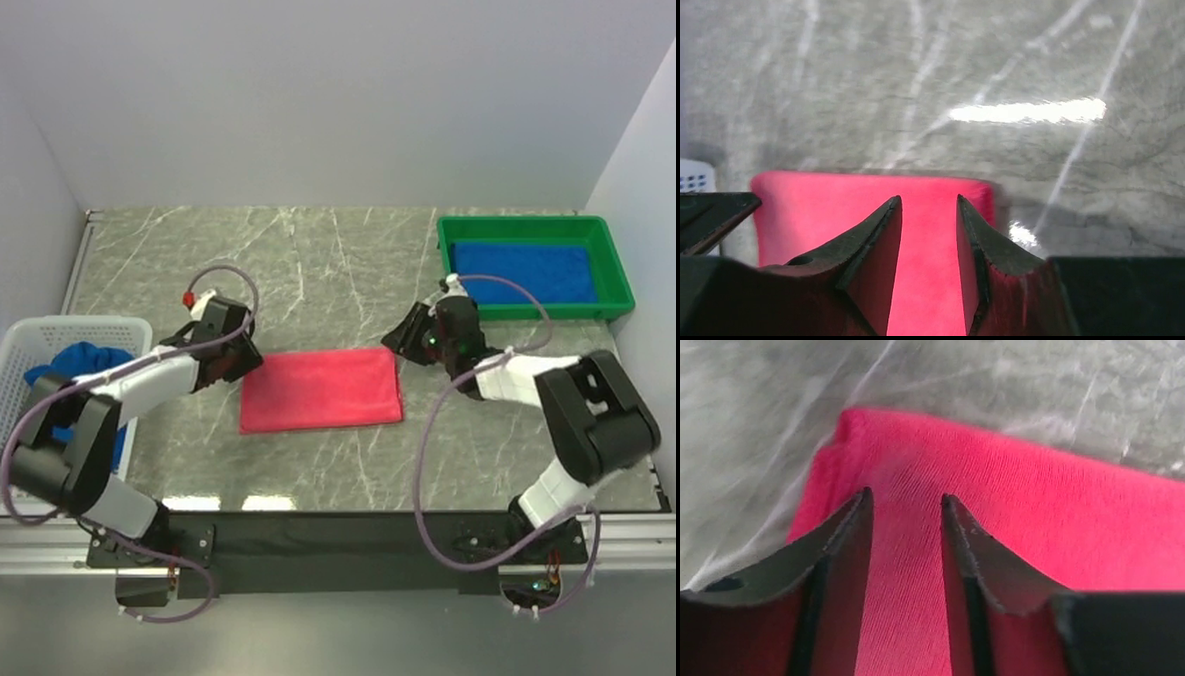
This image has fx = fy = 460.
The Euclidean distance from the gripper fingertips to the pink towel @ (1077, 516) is 9.6 cm.
